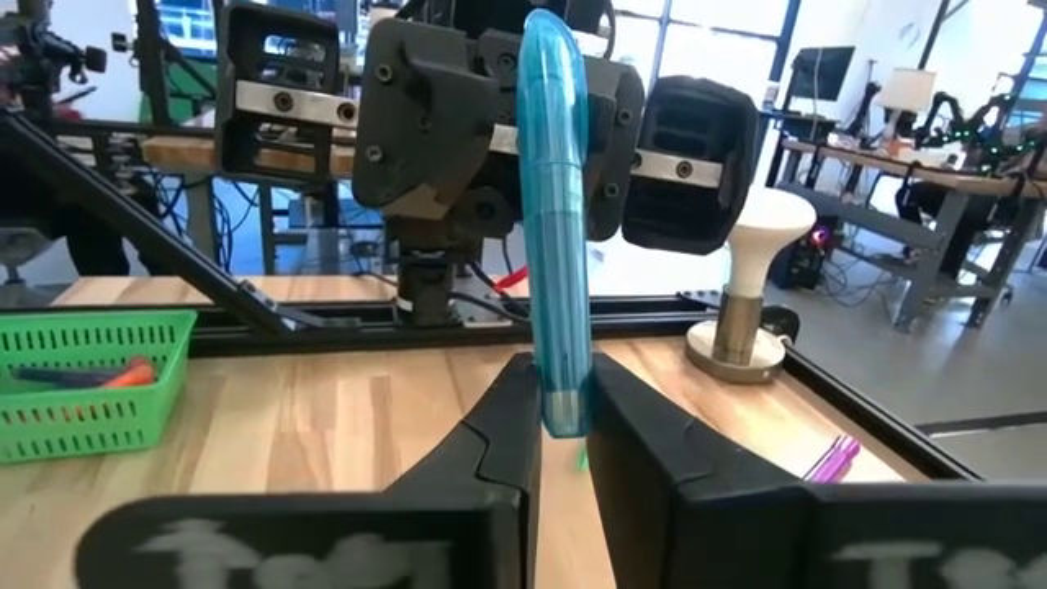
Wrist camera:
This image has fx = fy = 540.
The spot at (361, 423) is 0 cm above the work surface.
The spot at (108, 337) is 4 cm above the work surface.
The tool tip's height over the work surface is 21 cm.
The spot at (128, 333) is 4 cm above the work surface.
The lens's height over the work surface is 27 cm.
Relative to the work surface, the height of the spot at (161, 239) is 11 cm.
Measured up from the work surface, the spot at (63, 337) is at 4 cm.
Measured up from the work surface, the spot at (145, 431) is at 2 cm.
